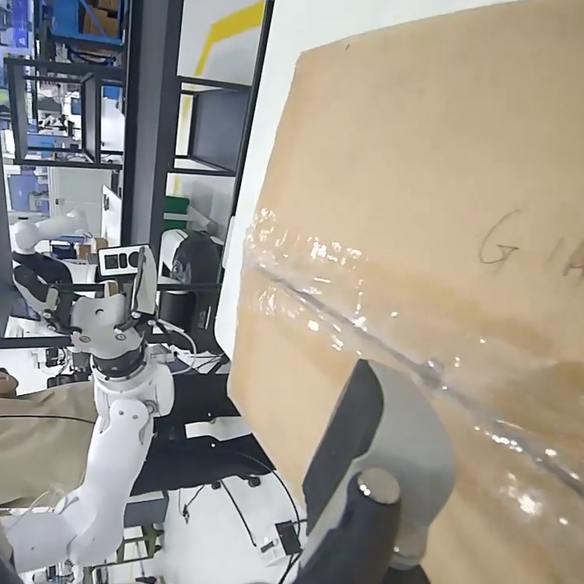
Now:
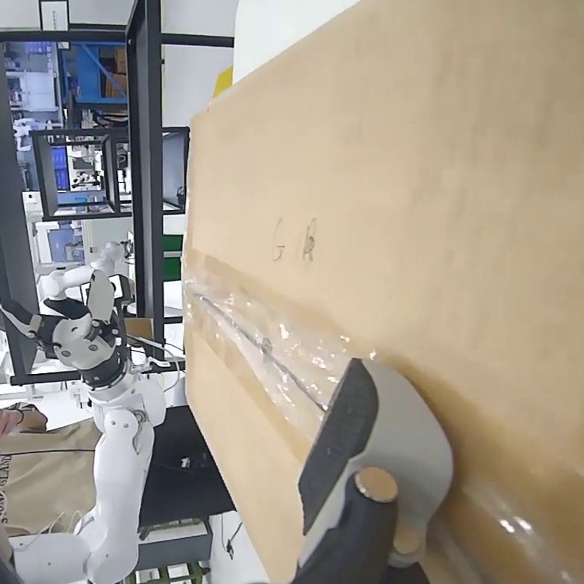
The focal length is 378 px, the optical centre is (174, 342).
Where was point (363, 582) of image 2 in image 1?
on the gripper
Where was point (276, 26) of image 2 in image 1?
out of view
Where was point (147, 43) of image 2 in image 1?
out of view
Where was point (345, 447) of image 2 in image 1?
on the gripper
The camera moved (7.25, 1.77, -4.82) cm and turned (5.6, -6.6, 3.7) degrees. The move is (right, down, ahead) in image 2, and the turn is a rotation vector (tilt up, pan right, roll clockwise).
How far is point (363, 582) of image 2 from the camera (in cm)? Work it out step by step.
Same point in image 1: it moves with the camera, so can't triangulate
Depth ≈ 6.2 cm
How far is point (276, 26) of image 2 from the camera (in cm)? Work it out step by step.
Same point in image 1: out of view, so can't triangulate
Depth ≈ 44.5 cm
